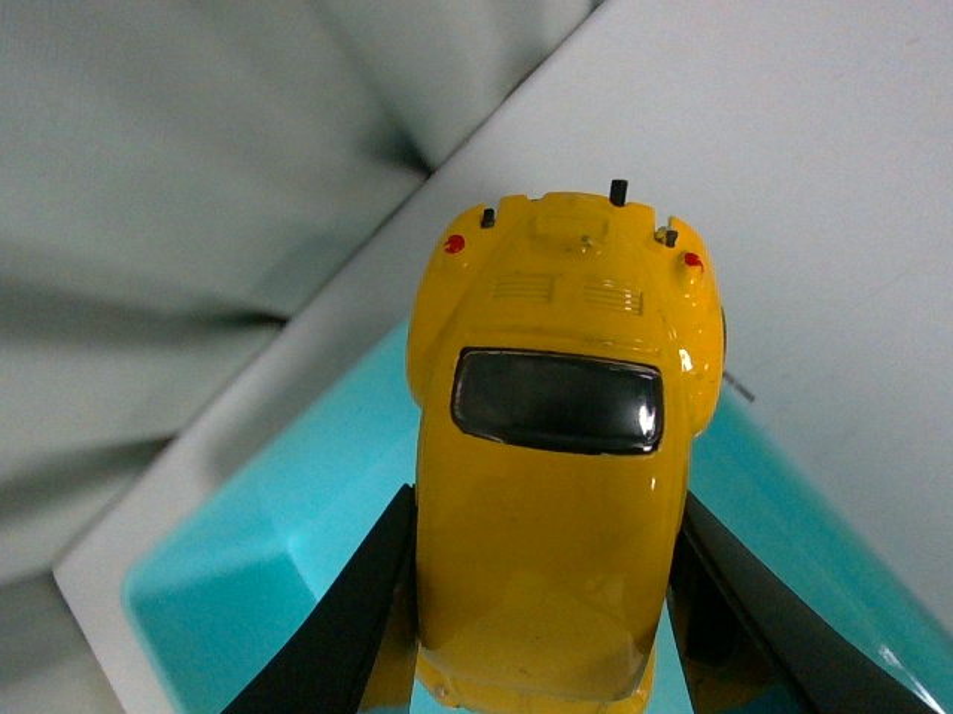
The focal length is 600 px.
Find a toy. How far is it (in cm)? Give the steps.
Location: (560, 446)
Opposite edges: (419, 446), (690, 446)
Size in pixels = 690 - 419 = 271 px
Real size: about 3.5 cm
Distance = focal length * real size / size in pixels = 600 * 3.5 / 271 = 7.7 cm
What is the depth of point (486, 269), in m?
0.08
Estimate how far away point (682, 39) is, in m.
0.31
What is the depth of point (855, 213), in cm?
28.2
